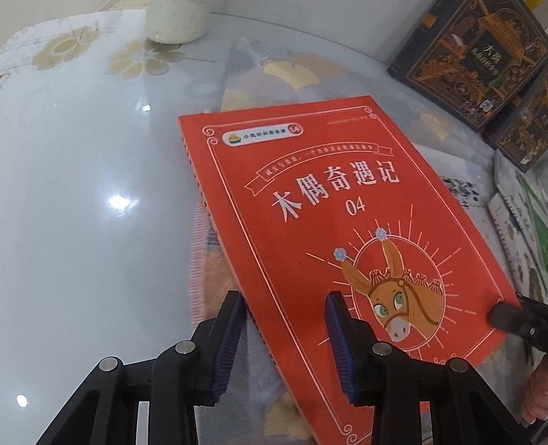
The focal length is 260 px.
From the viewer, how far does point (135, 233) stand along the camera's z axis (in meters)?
0.124

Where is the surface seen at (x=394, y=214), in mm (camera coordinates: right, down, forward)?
(78, -6, 158)

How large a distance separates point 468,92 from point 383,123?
222mm

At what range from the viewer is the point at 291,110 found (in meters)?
0.182

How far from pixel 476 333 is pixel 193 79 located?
11.25 inches

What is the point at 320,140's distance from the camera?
173mm

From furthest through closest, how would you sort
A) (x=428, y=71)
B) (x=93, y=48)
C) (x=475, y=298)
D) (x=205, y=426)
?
1. (x=428, y=71)
2. (x=93, y=48)
3. (x=475, y=298)
4. (x=205, y=426)

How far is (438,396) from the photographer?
0.055m

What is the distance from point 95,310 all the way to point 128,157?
0.090m

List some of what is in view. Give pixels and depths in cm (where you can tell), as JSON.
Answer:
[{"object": "red book", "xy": [328, 219], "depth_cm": 14.6}, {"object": "tabletop", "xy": [51, 223]}]

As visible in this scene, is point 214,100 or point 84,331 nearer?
point 84,331

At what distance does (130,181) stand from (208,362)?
4.35 inches

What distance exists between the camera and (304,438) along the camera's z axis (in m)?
0.098

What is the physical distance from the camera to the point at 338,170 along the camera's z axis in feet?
0.537

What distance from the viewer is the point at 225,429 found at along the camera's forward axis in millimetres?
92

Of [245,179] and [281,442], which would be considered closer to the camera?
[281,442]

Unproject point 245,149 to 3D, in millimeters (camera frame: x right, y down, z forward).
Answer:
(-18, -44, 156)

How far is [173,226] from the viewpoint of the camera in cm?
13.1
